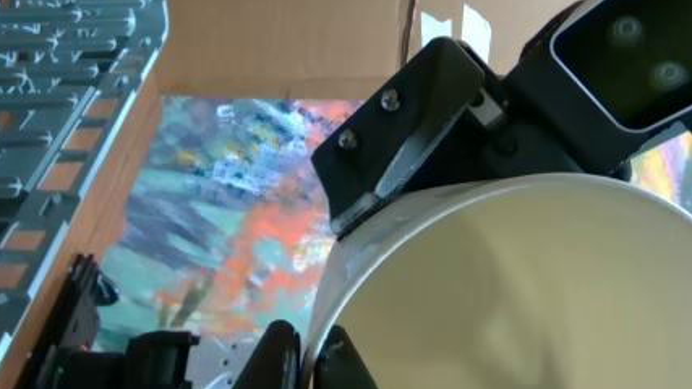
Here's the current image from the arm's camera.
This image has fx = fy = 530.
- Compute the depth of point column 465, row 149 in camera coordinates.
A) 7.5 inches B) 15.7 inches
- A) 7.5 inches
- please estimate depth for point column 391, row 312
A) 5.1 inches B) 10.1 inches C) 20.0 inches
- A) 5.1 inches
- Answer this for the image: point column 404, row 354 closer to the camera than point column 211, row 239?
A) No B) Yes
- B) Yes
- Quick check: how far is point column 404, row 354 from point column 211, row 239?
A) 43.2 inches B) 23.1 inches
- A) 43.2 inches
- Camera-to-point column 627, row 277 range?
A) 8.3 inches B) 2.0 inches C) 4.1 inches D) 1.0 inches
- C) 4.1 inches
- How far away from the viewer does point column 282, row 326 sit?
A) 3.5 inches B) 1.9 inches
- A) 3.5 inches
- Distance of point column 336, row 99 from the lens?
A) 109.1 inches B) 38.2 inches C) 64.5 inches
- B) 38.2 inches
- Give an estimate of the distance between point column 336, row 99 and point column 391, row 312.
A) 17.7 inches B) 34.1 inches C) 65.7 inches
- B) 34.1 inches
